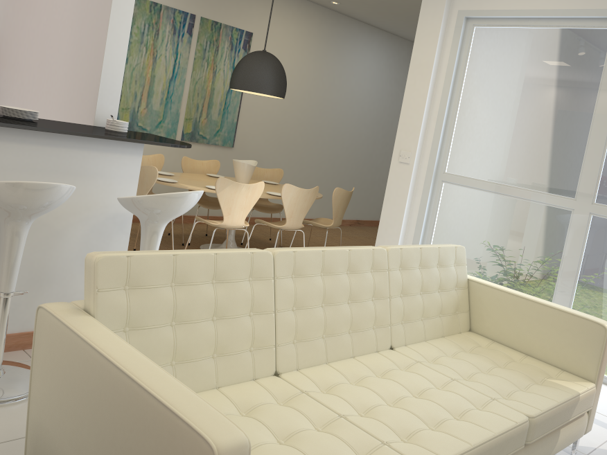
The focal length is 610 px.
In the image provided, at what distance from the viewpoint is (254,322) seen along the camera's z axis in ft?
8.02

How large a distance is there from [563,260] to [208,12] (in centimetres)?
490

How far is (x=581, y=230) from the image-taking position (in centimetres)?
466

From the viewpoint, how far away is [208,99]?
7513 millimetres

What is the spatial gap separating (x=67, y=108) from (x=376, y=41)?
631 cm

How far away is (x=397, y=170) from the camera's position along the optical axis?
566 centimetres

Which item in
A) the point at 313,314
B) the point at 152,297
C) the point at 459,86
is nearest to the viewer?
the point at 152,297

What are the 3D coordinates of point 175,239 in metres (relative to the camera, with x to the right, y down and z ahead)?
(-1.40, 0.13, 6.75)

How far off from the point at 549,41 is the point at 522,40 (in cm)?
23

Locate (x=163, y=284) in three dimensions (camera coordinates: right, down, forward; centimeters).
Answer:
(-49, 20, 215)

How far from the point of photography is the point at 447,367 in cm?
299

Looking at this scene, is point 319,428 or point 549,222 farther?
point 549,222

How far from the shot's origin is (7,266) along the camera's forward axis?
2.81 m

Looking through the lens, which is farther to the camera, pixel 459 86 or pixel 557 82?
pixel 459 86

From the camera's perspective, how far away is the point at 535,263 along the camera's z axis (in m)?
4.93

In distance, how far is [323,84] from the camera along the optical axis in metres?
8.90

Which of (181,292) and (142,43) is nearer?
(181,292)

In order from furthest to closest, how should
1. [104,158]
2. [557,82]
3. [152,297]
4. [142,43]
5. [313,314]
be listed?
[142,43]
[557,82]
[104,158]
[313,314]
[152,297]

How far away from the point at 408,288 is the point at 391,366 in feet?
1.64

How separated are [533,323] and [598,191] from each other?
1.73 metres

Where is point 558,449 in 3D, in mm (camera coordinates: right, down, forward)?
(1187, 1030, 2945)

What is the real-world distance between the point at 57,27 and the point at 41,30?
283 mm

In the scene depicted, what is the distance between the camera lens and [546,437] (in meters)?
2.81
